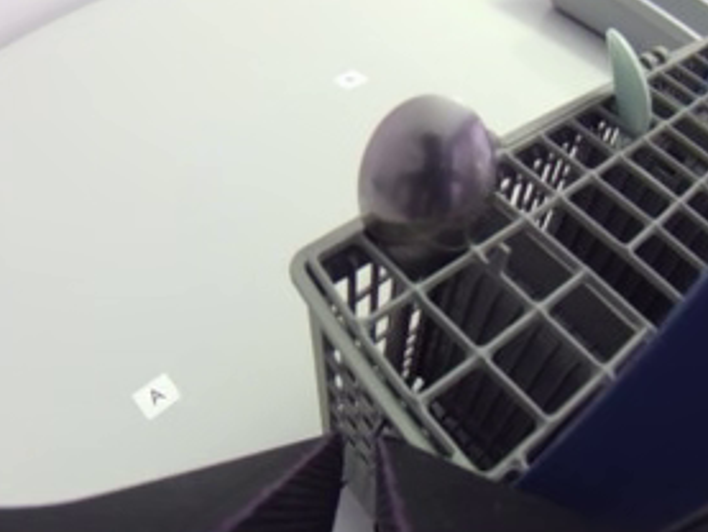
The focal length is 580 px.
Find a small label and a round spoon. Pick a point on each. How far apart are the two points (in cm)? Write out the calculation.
Small label: at (157, 395), depth ≈ 22.5 cm
Round spoon: at (428, 157), depth ≈ 12.3 cm
Gap across the image ≈ 12.9 cm
Depth gap = 22.5 - 12.3 = 10.2 cm
Straight-line distance = √(gap across the image² + depth gap²) = √(12.9² + 10.2²) = 16.4 cm
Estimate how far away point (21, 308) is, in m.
0.242
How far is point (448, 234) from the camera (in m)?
0.134
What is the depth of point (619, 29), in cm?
39.5
